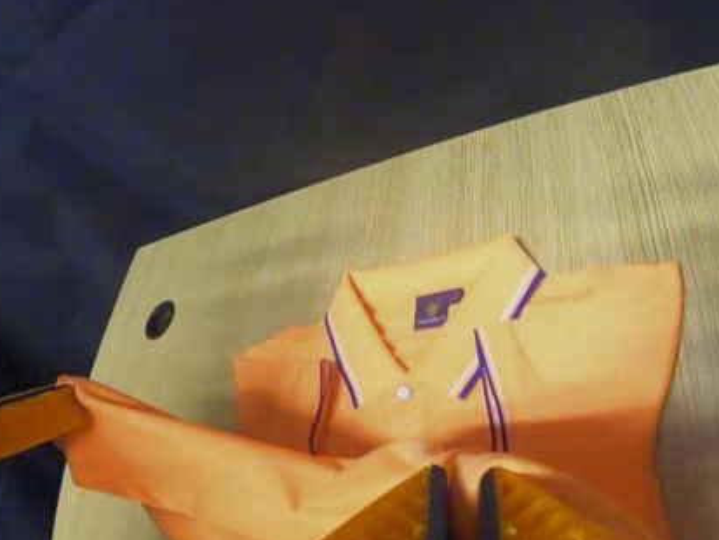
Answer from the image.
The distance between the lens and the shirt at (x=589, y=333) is thirty-one centimetres.
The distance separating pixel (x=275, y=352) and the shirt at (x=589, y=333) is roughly twenty-five centimetres.
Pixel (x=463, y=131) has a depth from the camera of forty-eight centimetres.
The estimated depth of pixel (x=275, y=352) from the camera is forty-five centimetres.
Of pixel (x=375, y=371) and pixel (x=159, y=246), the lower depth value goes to pixel (x=375, y=371).
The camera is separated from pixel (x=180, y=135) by fifty-two centimetres.
